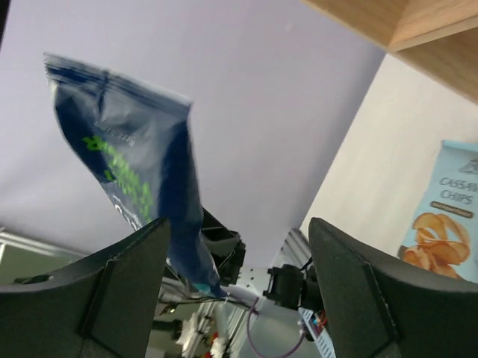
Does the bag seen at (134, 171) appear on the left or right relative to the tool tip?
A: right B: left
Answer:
B
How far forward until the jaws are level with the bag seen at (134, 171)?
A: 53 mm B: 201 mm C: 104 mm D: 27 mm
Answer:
D
